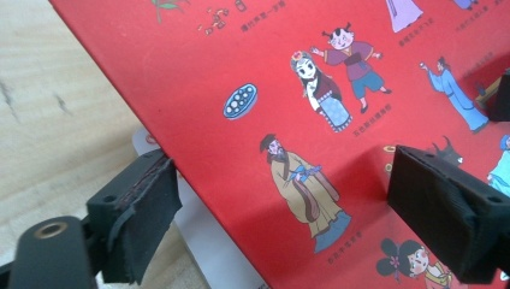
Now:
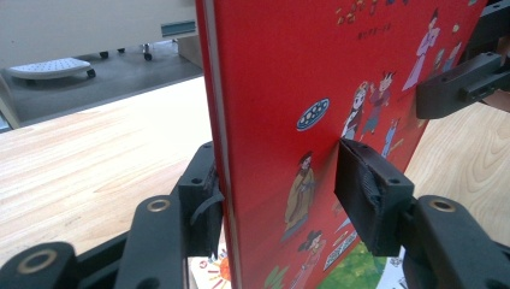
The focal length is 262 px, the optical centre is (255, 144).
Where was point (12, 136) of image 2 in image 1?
out of view
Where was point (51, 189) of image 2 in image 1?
out of view
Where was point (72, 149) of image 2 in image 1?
out of view
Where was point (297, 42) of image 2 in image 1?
moved
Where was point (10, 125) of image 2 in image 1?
out of view
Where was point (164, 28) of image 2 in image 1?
out of view
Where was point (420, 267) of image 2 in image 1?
on the gripper
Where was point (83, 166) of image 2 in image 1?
out of view
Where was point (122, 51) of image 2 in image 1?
out of view
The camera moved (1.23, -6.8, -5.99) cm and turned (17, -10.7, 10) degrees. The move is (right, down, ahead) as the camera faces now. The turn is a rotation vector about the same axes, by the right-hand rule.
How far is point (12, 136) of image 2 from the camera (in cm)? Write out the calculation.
Match in image 1: out of view, so can't triangulate
Depth by eye: about 34.7 cm
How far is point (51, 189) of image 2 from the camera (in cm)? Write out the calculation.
Match in image 1: out of view, so can't triangulate
Depth by eye: about 28.4 cm
